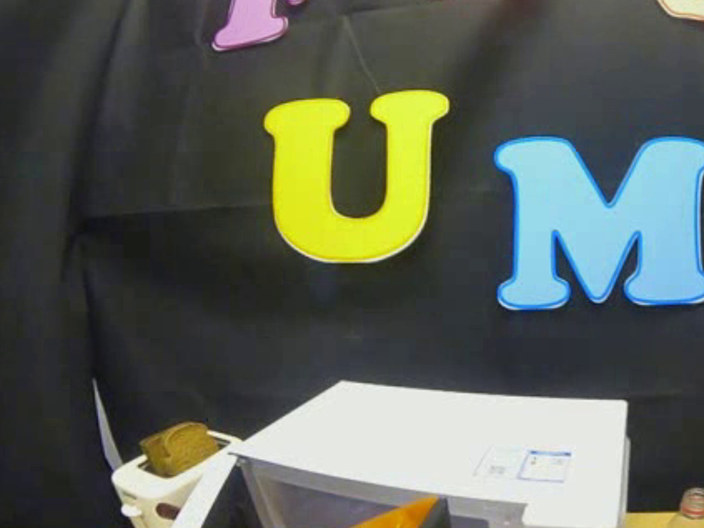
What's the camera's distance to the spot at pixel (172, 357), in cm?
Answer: 103.9cm
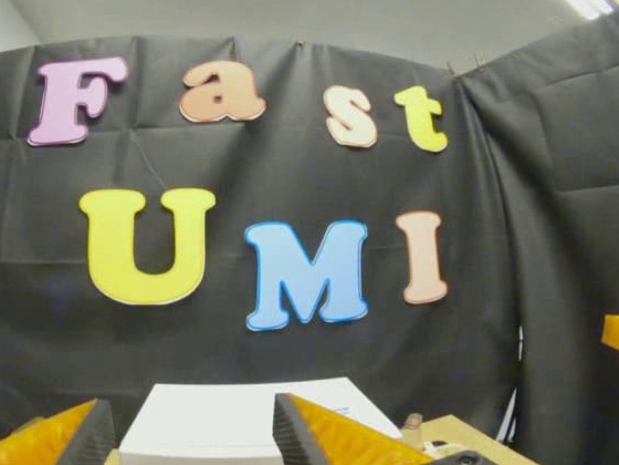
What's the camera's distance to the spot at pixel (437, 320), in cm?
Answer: 108.7cm
